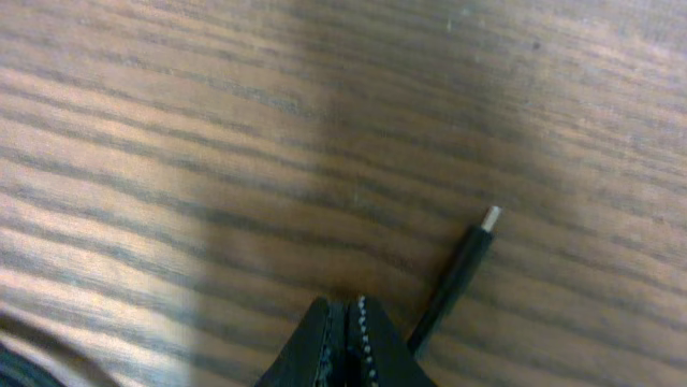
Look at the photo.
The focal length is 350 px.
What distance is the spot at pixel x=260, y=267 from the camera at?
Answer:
Estimated at 0.101 m.
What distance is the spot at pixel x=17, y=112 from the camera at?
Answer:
Estimated at 0.104 m.
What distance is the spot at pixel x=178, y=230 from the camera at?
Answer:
Estimated at 0.102 m.
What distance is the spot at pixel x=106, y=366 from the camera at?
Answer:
Estimated at 0.097 m.
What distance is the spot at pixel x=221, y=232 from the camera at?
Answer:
Estimated at 0.102 m.
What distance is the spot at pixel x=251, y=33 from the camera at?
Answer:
Estimated at 0.109 m.
